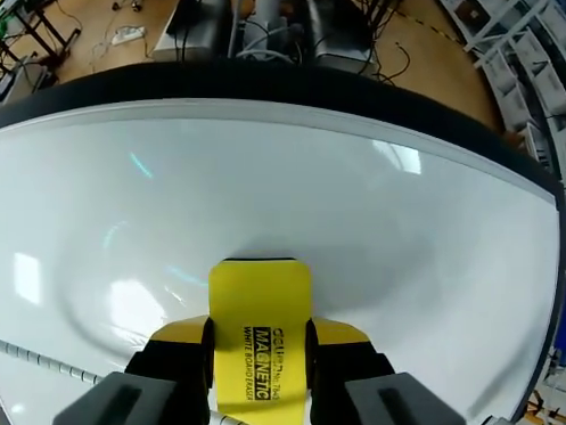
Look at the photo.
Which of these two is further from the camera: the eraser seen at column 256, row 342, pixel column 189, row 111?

pixel column 189, row 111

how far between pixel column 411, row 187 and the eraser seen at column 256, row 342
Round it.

14 centimeters

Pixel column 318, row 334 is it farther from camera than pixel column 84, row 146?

no

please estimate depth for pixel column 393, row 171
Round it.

15 centimeters

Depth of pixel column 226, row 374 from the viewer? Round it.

9 centimeters

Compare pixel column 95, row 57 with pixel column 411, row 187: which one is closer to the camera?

pixel column 411, row 187

